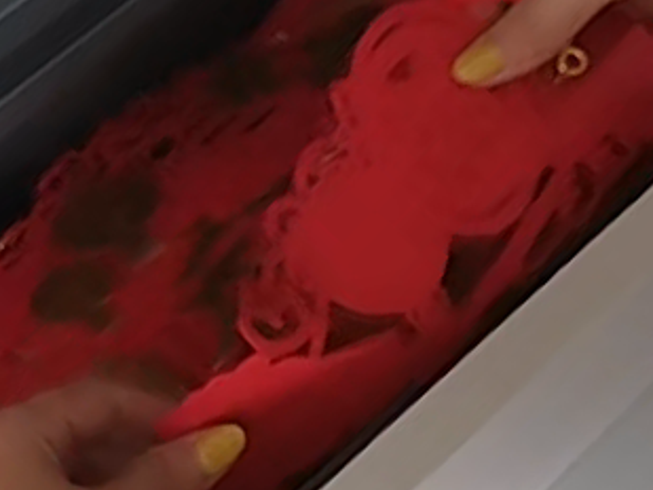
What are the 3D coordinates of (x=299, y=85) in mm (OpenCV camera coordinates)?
(-13, -74, 559)

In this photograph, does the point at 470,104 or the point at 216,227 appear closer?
the point at 470,104

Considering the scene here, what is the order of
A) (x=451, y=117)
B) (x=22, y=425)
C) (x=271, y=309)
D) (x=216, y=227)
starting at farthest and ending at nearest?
(x=216, y=227) → (x=451, y=117) → (x=271, y=309) → (x=22, y=425)

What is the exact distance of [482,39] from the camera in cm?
39.5

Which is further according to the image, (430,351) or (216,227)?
(216,227)

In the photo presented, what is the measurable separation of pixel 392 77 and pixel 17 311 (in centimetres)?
18.1

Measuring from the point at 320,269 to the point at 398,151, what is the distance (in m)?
0.05

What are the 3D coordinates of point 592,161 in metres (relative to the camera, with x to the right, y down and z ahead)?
(0.086, -0.028, 0.412)

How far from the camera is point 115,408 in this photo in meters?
0.35

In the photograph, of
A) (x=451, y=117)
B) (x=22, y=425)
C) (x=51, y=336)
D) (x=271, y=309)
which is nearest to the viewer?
(x=22, y=425)

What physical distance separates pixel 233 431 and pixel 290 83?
248mm

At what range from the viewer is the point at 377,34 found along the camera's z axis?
1.323 feet

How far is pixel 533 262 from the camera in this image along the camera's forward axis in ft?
1.35

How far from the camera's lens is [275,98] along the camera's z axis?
1.814 feet

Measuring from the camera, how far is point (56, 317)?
46.5 centimetres

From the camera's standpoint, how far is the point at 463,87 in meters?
0.40

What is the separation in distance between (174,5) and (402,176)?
0.27 meters

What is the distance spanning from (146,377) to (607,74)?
0.638ft

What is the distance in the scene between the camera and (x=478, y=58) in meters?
0.40

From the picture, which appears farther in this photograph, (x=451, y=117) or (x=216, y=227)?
(x=216, y=227)

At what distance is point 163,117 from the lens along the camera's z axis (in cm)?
53.8

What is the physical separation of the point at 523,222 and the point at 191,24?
0.908ft

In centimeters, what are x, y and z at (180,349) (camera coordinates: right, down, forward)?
(-5.6, 4.0, 45.6)
